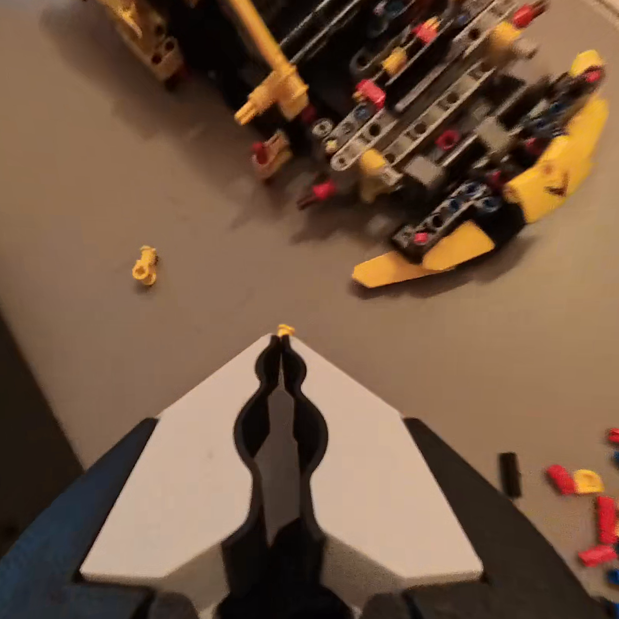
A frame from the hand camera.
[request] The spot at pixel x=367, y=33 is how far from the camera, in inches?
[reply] 6.8 in
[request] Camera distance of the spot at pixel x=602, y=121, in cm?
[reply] 17.3 cm
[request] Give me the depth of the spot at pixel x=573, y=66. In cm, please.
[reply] 18.8 cm
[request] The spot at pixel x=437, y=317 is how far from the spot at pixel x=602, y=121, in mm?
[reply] 88 mm
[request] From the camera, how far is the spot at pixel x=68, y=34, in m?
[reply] 0.238 m
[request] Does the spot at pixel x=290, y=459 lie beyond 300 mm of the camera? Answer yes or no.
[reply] no
